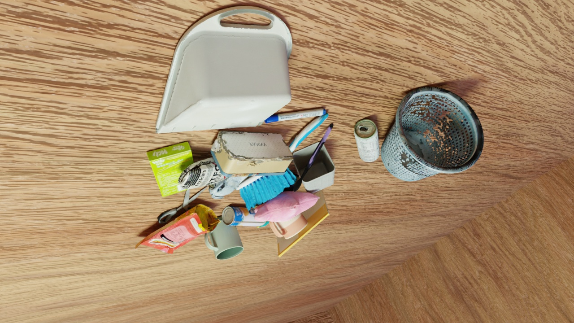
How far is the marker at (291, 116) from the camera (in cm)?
89.2
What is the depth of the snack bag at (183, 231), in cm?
108.5
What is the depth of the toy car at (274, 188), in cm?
114.9
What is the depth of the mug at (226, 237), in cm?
118.0
